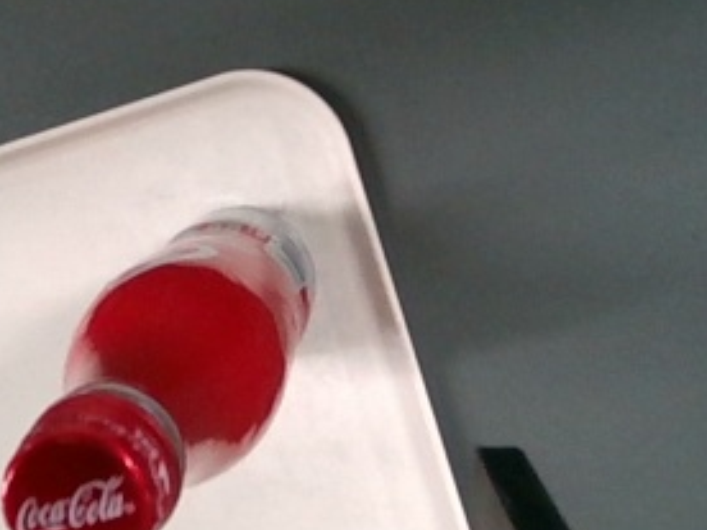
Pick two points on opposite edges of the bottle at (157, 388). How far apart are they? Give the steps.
True size ≈ 4.6 cm
Edges: (73, 346), (257, 440)
Size in the image = √((257 − 73)² + (440 − 346)²) = 207 px
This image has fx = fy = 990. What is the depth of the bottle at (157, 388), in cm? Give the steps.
Distance = focal length × true size / size in the image = 990 × 4.6 / 207 = 22.0 cm
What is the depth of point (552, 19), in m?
0.325
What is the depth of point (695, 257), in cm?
32.1
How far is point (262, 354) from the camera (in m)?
0.224
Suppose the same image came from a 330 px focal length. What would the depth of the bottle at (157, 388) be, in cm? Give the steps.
Distance = focal length × true size / size in the image = 330 × 4.6 / 207 = 7.3 cm
